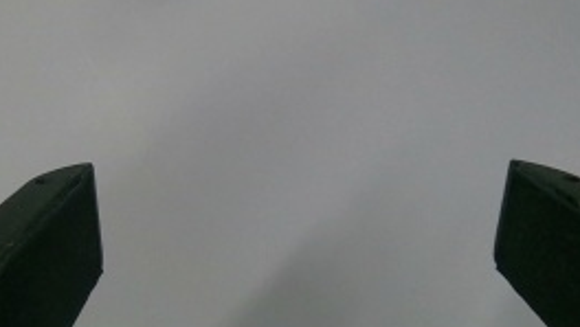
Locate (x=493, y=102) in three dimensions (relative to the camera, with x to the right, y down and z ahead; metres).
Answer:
(0.073, -0.022, 0.179)

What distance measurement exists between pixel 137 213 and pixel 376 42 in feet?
0.388

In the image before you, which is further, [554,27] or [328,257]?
[554,27]

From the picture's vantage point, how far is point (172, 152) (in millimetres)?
185

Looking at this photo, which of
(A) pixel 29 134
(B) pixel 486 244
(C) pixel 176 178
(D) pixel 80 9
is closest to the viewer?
(B) pixel 486 244

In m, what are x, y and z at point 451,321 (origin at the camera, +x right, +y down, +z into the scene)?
(0.046, 0.046, 0.143)

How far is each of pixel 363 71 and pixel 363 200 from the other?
0.058 meters

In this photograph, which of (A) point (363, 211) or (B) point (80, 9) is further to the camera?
(B) point (80, 9)

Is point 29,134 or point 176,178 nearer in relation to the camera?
point 176,178

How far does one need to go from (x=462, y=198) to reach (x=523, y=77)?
57 millimetres

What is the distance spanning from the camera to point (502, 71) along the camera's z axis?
7.32 inches

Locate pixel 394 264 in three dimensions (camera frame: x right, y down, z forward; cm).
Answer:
(3.2, 3.2, 15.3)

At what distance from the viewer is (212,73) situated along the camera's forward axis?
203 mm

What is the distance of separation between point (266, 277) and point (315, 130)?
0.193 ft

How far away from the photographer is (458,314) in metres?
0.144

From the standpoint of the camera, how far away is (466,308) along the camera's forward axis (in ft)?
0.473

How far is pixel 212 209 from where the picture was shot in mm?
170

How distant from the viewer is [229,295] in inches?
6.06

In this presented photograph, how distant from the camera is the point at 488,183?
0.164 meters

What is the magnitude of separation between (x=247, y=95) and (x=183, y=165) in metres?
0.040

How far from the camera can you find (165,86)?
20.3 centimetres

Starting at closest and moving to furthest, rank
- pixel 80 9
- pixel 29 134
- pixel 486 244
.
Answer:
pixel 486 244 < pixel 29 134 < pixel 80 9

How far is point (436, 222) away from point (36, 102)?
0.176 metres
